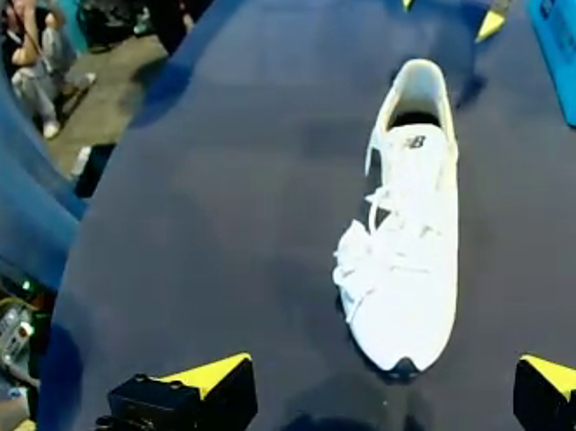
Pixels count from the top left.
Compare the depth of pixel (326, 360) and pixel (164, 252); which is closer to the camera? pixel (326, 360)
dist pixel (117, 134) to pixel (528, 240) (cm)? 177.1 cm
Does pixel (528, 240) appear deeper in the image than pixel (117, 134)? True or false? false
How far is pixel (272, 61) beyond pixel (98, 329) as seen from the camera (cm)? 16.2 cm
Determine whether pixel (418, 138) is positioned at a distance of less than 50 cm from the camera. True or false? true
